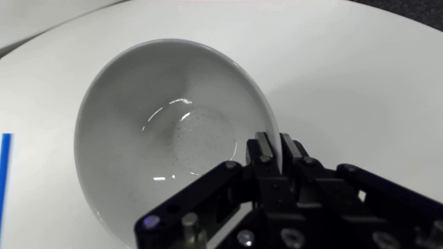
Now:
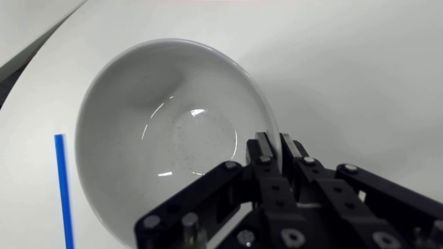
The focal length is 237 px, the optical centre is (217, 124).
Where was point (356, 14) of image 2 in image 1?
[257, 66]
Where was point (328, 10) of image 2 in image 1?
[240, 61]
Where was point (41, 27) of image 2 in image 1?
[10, 38]
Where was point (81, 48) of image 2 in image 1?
[47, 61]
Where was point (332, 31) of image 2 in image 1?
hidden
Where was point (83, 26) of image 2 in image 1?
[53, 44]
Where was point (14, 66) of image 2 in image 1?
out of view
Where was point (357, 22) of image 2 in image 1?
[257, 72]
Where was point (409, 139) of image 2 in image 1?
hidden
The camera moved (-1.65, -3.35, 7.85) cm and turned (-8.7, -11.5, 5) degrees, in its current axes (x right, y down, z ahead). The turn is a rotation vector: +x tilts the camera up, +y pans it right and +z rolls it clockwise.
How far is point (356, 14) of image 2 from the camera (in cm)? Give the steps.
Same point in image 1: (257, 66)
Lens distortion: small
Corrected for the turn = (257, 66) rotated by (8.7, 11.5, -5) degrees = (304, 15)
Parallax in x = 304 - 356 = -52 px
Pixels from centre = 304 - 217 = 87 px
Depth = (focal length * move right - pixels from centre * move ahead) / parallax = (237 * (-1.65) - 87 * 7.85) / (-52) = (-391.05 - 682.95) / (-52) = -1074 / (-52) = 20.7 cm
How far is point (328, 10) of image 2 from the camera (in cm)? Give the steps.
Same point in image 1: (240, 61)
Lens distortion: small
Corrected for the turn = (240, 61) rotated by (8.7, 11.5, -5) degrees = (285, 13)
Parallax in x = 285 - 328 = -43 px
Pixels from centre = 285 - 217 = 68 px
Depth = (focal length * move right - pixels from centre * move ahead) / parallax = (237 * (-1.65) - 68 * 7.85) / (-43) = (-391.05 - 533.8) / (-43) = -924.85 / (-43) = 21.5 cm
